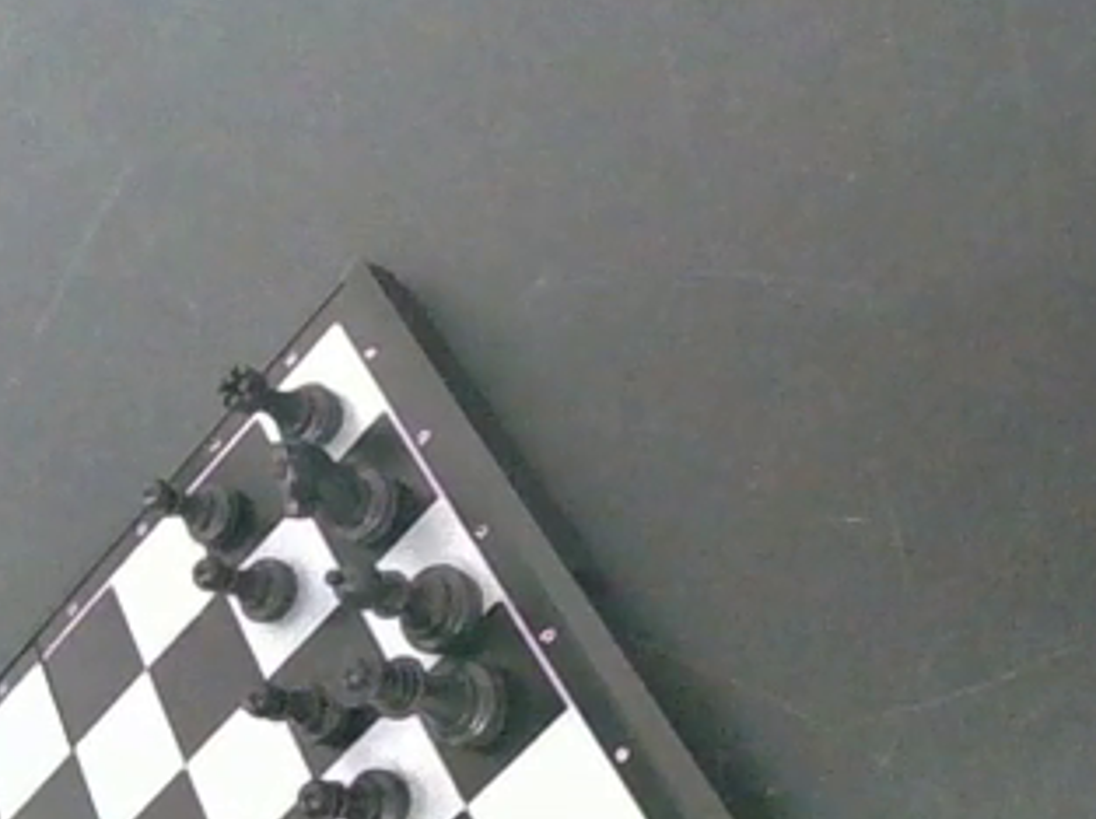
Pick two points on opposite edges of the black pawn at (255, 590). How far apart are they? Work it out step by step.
True size ≈ 2.3 cm
Edges: (196, 587), (294, 593)
Size in the image = √((294 − 196)² + (593 − 587)²) = 98 px
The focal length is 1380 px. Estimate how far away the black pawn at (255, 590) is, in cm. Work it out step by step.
Depth = focal length × true size / size in the image = 1380 × 2.3 / 98 = 32.4 cm
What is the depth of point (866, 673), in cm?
26.3
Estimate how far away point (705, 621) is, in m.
0.28
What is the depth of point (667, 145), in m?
0.32
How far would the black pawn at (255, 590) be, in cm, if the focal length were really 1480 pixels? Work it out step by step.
Depth = focal length × true size / size in the image = 1480 × 2.3 / 98 = 34.7 cm
